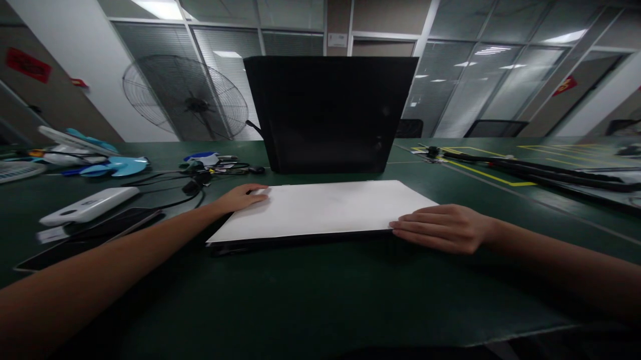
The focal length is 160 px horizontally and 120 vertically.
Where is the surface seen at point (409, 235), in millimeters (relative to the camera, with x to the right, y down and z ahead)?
(125, 110, 229)

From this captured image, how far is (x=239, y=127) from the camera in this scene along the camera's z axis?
2.843 m

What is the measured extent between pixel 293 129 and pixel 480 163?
0.854m

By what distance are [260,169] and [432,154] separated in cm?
83.5

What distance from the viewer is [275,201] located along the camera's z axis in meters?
0.384

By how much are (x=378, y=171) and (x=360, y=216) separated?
1.142ft

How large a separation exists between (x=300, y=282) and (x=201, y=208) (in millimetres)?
252

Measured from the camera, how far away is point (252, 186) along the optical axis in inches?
16.33

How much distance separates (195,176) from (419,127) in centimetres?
237.5

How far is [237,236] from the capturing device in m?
0.255

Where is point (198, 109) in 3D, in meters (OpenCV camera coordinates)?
(-1.157, -0.851, 1.439)

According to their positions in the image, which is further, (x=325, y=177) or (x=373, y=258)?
(x=325, y=177)

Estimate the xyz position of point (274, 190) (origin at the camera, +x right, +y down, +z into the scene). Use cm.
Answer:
(-14.0, 4.5, 44.5)

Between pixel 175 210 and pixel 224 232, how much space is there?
0.739ft

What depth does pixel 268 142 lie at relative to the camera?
0.503 m

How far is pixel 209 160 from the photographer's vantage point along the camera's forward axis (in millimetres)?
654

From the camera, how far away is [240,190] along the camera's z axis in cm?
38.6

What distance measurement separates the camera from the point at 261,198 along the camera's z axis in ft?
1.274

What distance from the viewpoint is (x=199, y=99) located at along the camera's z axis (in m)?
1.428
